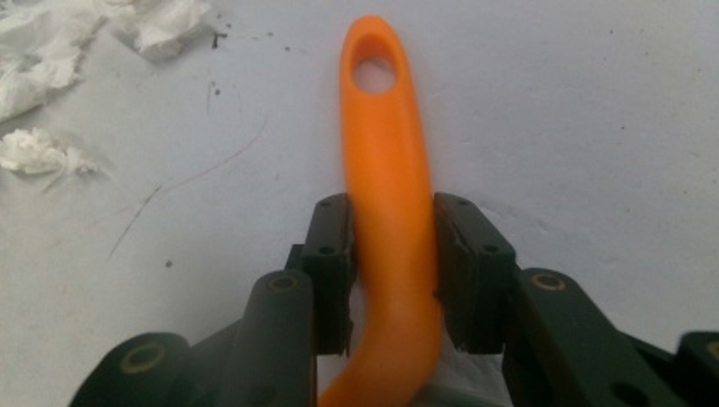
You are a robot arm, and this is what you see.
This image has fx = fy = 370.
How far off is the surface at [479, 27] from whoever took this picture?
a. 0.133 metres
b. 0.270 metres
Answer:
a
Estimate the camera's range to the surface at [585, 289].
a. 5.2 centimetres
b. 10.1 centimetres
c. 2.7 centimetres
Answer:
b
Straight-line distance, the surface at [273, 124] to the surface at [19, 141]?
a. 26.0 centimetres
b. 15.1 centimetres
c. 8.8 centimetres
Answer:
c
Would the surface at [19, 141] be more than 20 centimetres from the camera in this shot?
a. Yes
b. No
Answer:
b
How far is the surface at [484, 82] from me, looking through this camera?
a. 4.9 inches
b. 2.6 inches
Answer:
a
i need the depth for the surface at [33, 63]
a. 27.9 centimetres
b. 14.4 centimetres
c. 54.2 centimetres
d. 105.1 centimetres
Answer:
b
